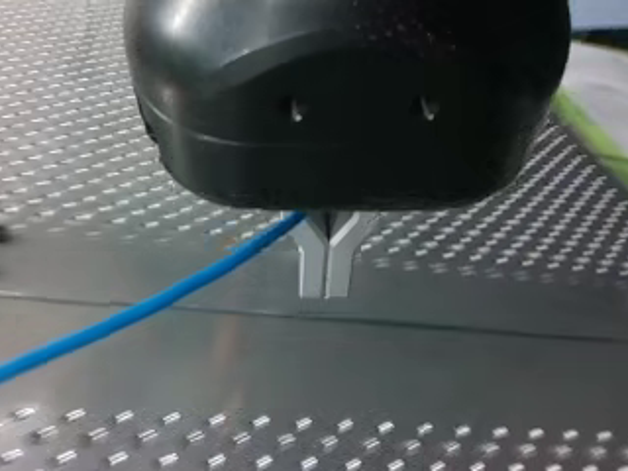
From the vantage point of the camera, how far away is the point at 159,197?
38.8 cm

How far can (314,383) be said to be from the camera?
0.292 m

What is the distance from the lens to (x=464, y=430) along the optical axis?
29.1 cm

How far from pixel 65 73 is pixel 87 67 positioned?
0.080ft

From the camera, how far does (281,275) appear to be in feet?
1.157

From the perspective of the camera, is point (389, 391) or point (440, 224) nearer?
point (389, 391)

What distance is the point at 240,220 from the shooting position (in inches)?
15.29

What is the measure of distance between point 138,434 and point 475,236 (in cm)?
28.6

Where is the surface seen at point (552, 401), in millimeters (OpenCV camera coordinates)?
(126, 88, 323)

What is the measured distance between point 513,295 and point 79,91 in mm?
366

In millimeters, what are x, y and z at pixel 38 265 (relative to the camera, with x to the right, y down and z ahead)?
(-147, 16, 311)

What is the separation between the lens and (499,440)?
292 millimetres

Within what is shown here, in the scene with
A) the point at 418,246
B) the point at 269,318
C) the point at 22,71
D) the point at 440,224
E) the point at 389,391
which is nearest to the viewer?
the point at 389,391

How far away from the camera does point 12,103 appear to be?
441 mm

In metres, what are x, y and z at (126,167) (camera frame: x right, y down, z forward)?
(-0.129, -0.047, 0.407)

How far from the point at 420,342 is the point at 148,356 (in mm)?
149

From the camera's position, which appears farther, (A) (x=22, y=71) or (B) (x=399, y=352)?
(A) (x=22, y=71)

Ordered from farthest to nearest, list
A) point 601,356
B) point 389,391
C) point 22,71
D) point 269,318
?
point 22,71 → point 601,356 → point 269,318 → point 389,391

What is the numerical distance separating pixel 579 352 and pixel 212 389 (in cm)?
22.2

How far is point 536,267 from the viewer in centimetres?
42.6

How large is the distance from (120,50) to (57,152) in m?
0.207

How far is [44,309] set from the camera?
287mm

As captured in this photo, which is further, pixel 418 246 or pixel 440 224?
pixel 440 224
